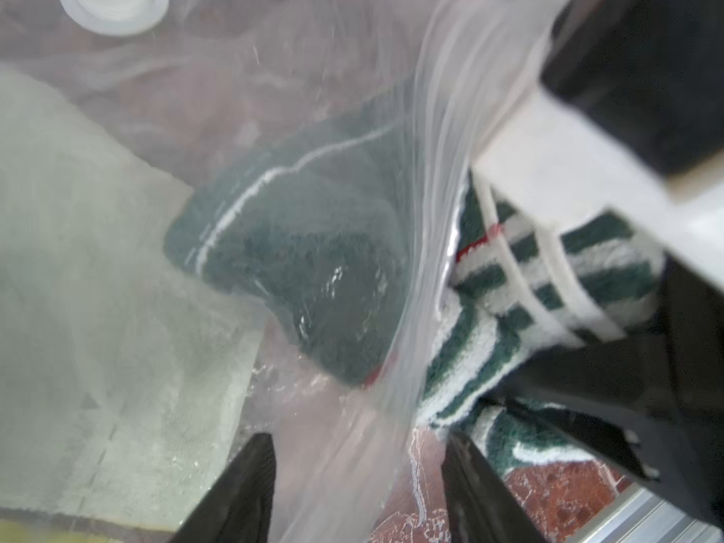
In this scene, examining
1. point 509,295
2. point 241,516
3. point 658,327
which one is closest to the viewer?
point 241,516

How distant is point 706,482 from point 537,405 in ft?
0.148

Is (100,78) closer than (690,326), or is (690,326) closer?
(690,326)

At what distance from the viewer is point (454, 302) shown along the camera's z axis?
0.392 feet

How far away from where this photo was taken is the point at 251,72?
0.712 feet

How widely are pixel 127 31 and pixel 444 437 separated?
275mm

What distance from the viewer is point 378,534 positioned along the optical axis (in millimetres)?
223

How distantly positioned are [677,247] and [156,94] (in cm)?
25.1

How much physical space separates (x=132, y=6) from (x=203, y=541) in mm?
268

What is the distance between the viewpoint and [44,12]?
0.190 metres

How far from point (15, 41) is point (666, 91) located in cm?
29.5

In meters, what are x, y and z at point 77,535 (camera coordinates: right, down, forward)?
(-0.149, 0.129, 0.180)

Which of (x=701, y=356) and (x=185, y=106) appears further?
(x=185, y=106)

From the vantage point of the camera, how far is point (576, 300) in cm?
10.3

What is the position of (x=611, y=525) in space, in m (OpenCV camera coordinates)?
(0.190, 0.181, 0.267)

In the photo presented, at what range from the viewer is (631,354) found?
91mm

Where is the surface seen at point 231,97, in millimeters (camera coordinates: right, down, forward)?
(-84, -105, 213)

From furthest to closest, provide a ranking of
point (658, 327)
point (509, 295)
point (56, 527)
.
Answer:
point (56, 527), point (509, 295), point (658, 327)

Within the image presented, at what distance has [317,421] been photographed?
21.6 centimetres

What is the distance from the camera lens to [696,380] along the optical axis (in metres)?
0.079

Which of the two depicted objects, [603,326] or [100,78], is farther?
[100,78]

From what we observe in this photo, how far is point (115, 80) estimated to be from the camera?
0.646ft

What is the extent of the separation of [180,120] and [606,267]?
228 millimetres
